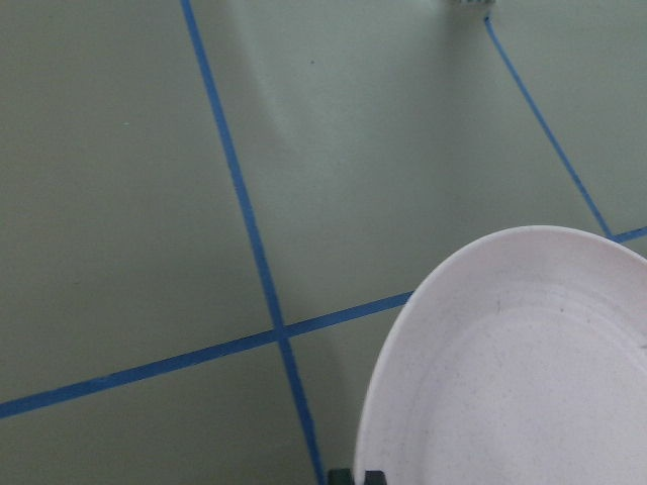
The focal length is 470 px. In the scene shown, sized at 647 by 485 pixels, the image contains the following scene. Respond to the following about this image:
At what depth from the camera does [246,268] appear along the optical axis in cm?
40.7

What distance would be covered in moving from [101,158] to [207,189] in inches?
3.72

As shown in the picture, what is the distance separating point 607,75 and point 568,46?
0.07 m

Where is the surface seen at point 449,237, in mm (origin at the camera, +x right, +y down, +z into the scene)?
(128, -7, 479)

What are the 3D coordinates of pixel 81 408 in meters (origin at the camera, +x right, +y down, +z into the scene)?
(-0.171, 0.115, 0.331)

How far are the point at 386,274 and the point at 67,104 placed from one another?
1.085 feet

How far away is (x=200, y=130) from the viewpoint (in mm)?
452

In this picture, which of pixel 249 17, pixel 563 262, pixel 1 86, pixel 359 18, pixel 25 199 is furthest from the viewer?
pixel 359 18

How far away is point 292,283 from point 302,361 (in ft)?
0.22

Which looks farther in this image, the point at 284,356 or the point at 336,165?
the point at 336,165

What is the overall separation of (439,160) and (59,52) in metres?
0.40

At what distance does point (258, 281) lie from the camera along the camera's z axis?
0.40m

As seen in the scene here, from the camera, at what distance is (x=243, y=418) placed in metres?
0.36

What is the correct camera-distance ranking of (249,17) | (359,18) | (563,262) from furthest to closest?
1. (359,18)
2. (249,17)
3. (563,262)

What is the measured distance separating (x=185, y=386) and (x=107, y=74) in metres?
0.30

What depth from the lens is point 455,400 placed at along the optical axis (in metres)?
0.21

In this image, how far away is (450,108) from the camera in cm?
55.7

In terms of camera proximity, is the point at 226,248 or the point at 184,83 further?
the point at 184,83

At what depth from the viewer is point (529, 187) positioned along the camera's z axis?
21.18 inches

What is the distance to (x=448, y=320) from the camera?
20.7 cm

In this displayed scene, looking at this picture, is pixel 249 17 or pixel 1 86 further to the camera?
pixel 249 17

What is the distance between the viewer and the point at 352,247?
444mm

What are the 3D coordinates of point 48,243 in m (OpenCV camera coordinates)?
(-0.218, -0.002, 0.371)
